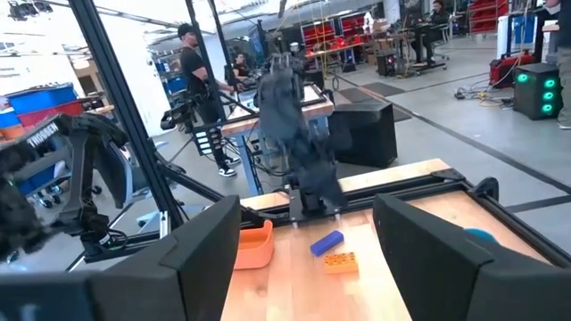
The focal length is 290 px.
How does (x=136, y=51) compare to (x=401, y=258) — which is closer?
(x=401, y=258)

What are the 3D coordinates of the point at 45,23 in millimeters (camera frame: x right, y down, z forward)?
(-3677, -2067, 4362)

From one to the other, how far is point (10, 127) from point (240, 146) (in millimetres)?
2945

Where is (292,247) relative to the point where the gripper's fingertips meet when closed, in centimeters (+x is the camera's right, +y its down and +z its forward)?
(0.7, 18.4, 53.8)

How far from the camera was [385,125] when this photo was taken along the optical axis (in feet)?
8.340

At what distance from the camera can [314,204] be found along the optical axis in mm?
725

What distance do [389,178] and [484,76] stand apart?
5.171 metres

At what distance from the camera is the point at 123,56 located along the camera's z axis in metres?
4.577

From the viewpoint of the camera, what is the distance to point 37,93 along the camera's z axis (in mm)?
3179

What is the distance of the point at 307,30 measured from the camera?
5351mm

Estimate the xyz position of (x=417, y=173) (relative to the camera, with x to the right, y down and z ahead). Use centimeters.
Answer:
(37.4, 4.4, 80.0)

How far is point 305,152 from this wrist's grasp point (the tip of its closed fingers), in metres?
0.421

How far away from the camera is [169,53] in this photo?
521.5cm

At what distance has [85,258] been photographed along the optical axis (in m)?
0.770

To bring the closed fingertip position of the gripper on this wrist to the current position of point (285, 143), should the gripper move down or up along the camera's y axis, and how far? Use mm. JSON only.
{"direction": "up", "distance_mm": 45}

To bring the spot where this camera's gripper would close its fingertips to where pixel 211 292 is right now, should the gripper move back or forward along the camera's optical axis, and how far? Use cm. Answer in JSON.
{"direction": "back", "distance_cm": 3.6}

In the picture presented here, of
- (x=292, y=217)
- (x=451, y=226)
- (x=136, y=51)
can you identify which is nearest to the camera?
(x=451, y=226)

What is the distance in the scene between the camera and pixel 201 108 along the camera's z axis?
2139 millimetres

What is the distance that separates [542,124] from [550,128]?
0.499ft

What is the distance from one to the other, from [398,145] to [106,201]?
10.936 feet

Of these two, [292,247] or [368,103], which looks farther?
[368,103]

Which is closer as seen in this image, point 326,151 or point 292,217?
point 326,151

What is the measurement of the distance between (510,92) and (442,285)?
485.7cm

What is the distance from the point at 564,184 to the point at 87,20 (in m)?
2.689

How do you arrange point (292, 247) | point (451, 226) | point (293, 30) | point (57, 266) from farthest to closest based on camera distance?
point (293, 30)
point (57, 266)
point (292, 247)
point (451, 226)

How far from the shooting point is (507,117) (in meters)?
3.164

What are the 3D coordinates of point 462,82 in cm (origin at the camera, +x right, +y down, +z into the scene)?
(298.9, -126.4, 476.2)
